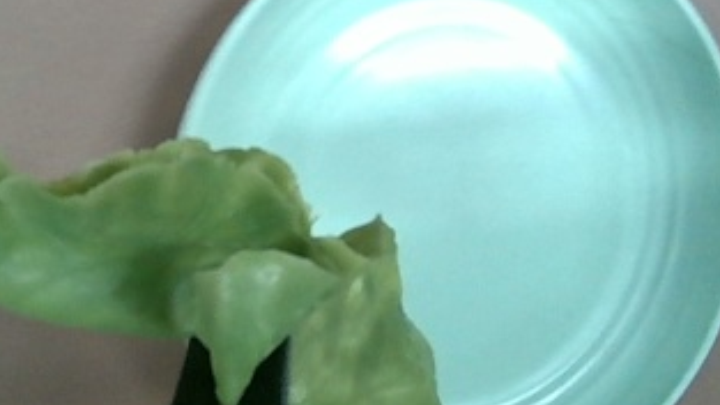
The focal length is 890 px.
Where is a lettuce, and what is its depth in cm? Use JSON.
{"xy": [178, 240], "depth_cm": 13.9}
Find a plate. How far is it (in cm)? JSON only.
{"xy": [475, 72], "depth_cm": 30.2}
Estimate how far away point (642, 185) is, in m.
0.315
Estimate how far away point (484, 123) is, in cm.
30.2
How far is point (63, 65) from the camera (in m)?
0.273
